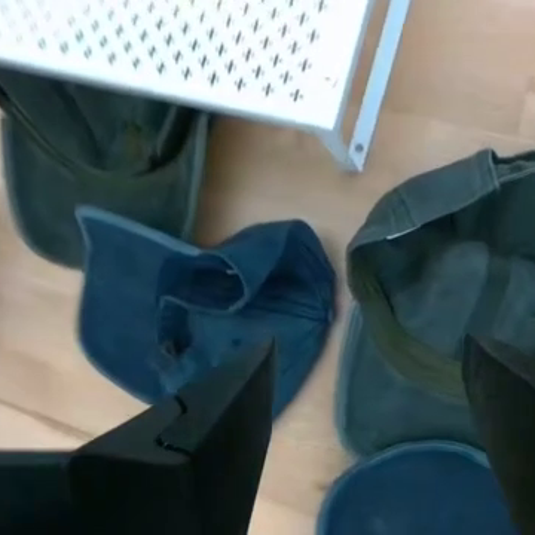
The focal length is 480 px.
fingertip distance (the hat seen at (x=186, y=305)): 30.3 centimeters.
the cap seen at (x=500, y=254) L/R: Right.
the cap seen at (x=500, y=254) depth estimate: 33.3 centimeters.
